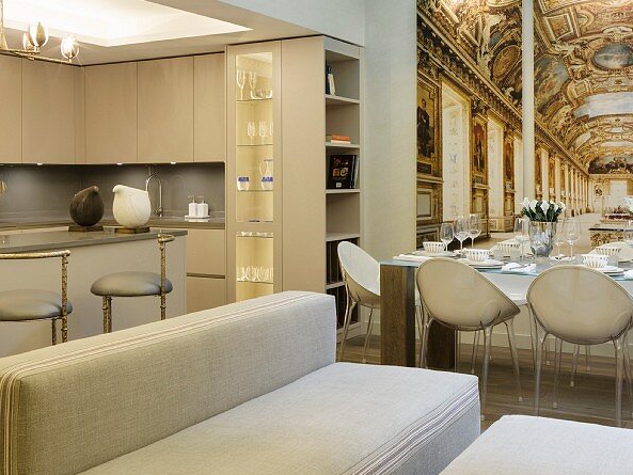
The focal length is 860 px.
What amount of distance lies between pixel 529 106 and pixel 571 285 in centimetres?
249

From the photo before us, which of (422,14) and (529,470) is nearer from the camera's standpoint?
(529,470)

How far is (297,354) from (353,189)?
3613 millimetres

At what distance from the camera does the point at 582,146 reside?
20.4ft

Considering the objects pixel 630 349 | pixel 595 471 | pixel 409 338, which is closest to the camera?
pixel 595 471

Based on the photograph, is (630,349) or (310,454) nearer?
(310,454)

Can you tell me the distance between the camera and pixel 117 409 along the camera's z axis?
96.0 inches

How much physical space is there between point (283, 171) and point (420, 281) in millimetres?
2178

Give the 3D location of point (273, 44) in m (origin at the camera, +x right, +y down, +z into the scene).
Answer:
(-0.33, -1.47, 6.65)

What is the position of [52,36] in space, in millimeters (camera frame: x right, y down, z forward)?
(-2050, -1555, 6729)

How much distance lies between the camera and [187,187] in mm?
7960

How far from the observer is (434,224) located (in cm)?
679

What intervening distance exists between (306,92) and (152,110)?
1732 mm

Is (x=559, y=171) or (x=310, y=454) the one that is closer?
(x=310, y=454)

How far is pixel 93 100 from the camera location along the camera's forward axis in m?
7.86

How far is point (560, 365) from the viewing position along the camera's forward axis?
585 centimetres

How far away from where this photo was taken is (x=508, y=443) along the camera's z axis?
103 inches

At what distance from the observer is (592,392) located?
201 inches

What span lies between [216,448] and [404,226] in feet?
15.2

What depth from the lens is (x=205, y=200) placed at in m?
7.84

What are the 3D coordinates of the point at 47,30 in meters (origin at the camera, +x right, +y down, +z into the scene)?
(-2.11, -1.62, 6.79)

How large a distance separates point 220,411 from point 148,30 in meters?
4.99

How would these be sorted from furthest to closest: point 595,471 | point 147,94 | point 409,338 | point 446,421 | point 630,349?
point 147,94
point 630,349
point 409,338
point 446,421
point 595,471
